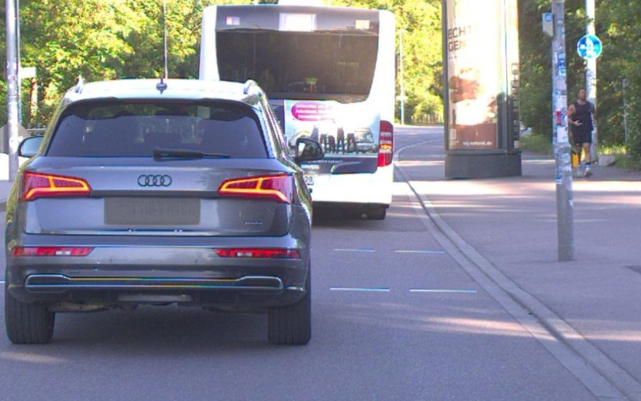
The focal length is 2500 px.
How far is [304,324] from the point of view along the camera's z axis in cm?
1480

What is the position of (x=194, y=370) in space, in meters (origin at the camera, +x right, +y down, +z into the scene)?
(-0.69, 0.92, 13.61)

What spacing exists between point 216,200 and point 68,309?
1.40 m

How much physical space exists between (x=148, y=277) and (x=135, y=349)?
25.0 inches

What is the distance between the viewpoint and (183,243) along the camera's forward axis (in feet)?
46.3

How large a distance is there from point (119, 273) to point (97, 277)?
132 mm

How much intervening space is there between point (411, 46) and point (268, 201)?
17.2 metres

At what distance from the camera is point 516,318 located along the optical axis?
17.0 meters

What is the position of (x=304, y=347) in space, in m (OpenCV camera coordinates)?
(-0.09, 0.86, 14.75)

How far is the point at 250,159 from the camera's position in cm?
1426

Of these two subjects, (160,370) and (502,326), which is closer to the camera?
(160,370)

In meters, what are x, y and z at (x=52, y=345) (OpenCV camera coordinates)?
(-1.60, 0.86, 14.90)

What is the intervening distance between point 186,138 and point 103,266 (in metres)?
0.90

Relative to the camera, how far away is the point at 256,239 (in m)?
14.2

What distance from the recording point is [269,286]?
1421 cm

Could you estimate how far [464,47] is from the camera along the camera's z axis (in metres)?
50.1

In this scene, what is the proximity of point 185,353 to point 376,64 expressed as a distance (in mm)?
17042

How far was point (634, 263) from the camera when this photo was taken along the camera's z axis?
72.8ft

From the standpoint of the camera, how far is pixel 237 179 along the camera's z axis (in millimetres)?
14263
